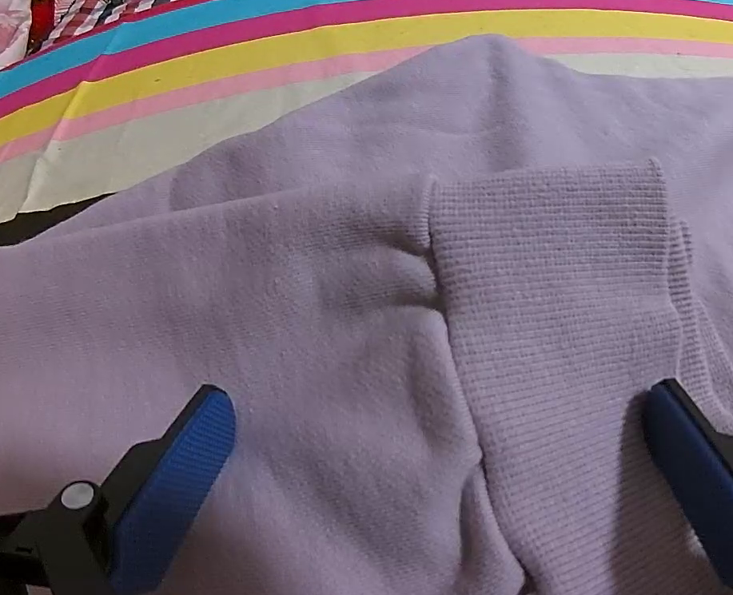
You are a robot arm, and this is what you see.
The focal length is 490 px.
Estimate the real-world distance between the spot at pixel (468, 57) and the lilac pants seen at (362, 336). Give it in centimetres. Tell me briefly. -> About 13.8 centimeters apart.
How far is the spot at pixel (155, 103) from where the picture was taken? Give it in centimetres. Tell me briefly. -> It's about 23.9 centimeters away.
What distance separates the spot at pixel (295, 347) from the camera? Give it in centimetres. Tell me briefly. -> 11.0 centimeters, roughly.
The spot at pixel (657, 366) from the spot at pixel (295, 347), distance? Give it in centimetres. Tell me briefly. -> Looks like 8.1 centimeters.
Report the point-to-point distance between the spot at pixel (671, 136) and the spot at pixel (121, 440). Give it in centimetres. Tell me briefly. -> ~21.5 centimeters
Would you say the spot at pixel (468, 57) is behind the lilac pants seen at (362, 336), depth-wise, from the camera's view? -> Yep
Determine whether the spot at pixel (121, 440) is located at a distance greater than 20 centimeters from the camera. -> Nope
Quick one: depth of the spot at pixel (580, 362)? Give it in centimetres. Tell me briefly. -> Roughly 9.6 centimeters.
